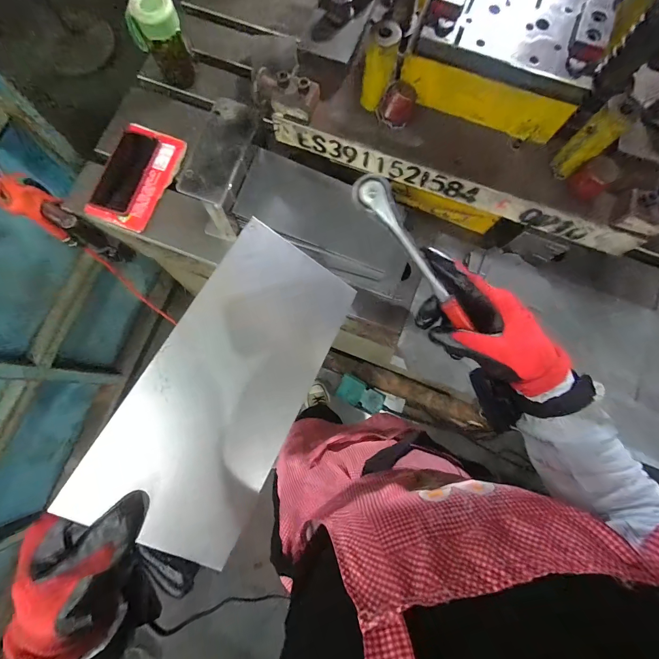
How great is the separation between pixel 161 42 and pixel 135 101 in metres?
0.132

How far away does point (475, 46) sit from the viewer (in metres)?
0.423

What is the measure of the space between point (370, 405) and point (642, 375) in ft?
2.703

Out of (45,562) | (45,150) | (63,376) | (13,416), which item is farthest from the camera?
(63,376)

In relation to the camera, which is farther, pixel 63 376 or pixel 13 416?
pixel 63 376

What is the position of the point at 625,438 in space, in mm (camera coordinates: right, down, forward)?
(511, 188, 563)

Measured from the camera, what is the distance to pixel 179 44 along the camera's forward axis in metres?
0.597

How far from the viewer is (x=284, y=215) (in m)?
0.528

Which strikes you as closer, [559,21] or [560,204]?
[559,21]

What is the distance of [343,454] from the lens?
46.6 centimetres

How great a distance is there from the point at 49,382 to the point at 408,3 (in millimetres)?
1300

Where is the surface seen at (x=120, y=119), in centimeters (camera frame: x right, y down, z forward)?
(-42.0, -42.3, 65.1)

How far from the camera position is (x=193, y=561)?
22.5cm

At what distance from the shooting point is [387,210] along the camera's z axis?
0.270m

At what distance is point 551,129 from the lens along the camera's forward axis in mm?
467

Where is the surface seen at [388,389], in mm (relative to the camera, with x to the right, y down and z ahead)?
(235, 240, 1286)

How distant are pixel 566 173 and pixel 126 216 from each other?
2.368ft

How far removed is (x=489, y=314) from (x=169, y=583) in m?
0.325

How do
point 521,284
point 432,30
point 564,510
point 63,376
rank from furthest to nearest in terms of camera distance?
point 63,376 → point 521,284 → point 432,30 → point 564,510

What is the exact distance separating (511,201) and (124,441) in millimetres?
552

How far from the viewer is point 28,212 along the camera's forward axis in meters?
0.577

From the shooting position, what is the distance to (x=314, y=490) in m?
0.415

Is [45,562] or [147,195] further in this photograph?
[147,195]
